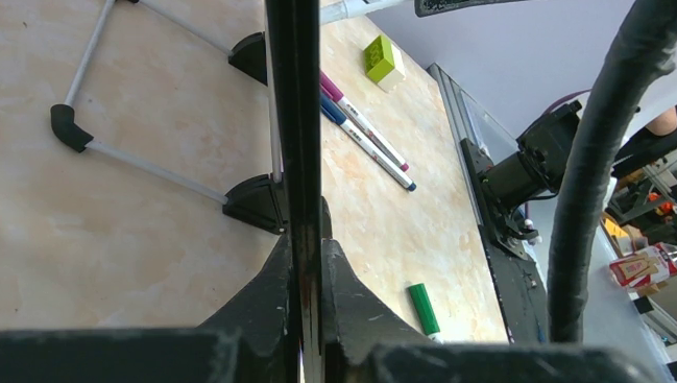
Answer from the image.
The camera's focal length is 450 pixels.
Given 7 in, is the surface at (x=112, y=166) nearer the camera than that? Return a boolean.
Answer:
false
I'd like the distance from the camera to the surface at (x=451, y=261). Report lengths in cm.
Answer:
44.8 cm
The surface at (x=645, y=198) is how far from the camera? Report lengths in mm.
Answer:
4703 mm
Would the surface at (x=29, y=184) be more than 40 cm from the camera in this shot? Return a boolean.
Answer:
false
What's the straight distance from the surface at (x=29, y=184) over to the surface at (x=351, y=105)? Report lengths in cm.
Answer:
31.9 cm
